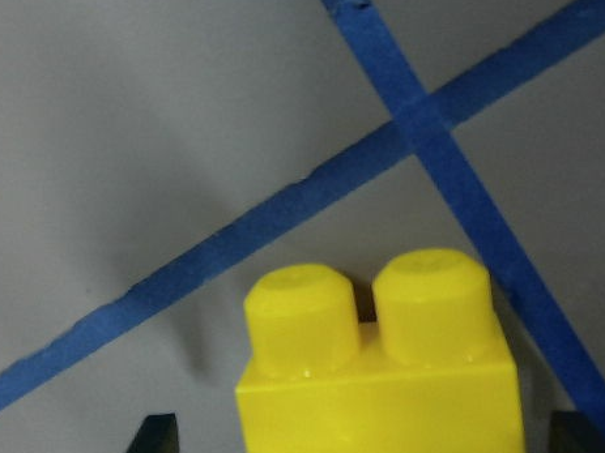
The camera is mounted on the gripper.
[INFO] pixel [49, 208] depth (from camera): 0.169 m
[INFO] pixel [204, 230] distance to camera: 0.164 m
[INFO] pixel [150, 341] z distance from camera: 0.175 m
